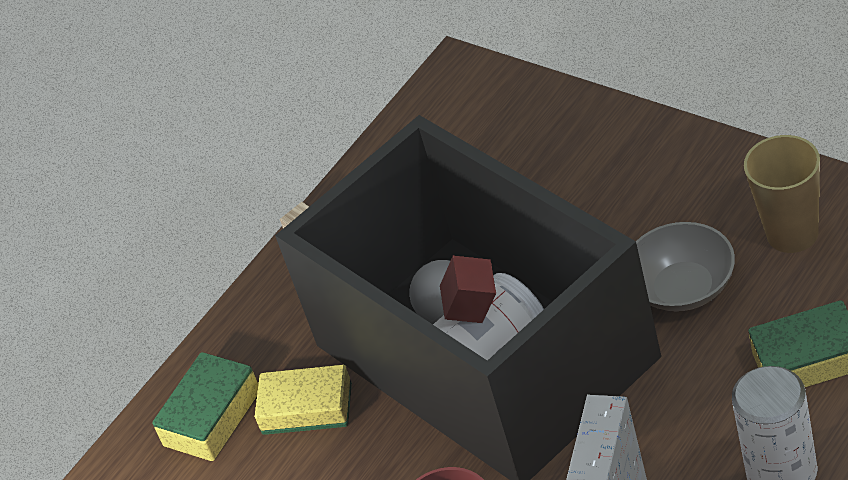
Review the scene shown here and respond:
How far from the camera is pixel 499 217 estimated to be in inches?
95.00

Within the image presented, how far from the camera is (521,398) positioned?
223.3 centimetres

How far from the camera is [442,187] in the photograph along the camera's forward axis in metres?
2.470

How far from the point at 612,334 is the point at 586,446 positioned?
22.3cm

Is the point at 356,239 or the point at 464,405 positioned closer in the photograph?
the point at 464,405

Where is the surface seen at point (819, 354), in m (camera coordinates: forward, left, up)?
(2.285, -0.375, -0.109)

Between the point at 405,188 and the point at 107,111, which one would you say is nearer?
the point at 405,188

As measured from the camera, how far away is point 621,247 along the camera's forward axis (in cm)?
225.1

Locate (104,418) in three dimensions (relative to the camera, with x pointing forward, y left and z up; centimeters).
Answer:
(340.1, 45.1, -25.2)

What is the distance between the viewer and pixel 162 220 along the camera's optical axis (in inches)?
143.65

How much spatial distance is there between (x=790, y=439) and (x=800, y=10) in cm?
160.8

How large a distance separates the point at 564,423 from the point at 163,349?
4.169ft

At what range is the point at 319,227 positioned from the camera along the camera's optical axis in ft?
7.806

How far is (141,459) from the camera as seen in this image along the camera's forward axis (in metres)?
2.427

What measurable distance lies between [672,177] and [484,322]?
12.44 inches

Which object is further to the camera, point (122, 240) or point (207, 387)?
point (122, 240)

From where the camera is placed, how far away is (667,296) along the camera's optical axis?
241.9 cm

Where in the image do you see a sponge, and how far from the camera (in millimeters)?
(206, 406), 2404 millimeters
